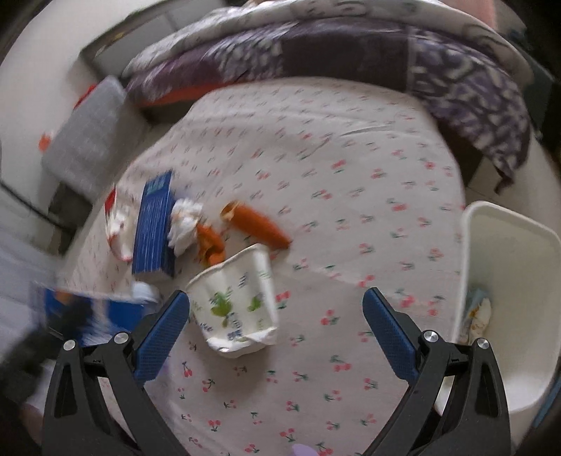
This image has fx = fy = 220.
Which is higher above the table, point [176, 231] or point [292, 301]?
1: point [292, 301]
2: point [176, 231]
2
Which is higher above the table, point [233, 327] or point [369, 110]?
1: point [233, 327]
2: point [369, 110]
1
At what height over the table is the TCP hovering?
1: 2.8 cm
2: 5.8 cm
2
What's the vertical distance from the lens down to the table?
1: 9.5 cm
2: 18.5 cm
2
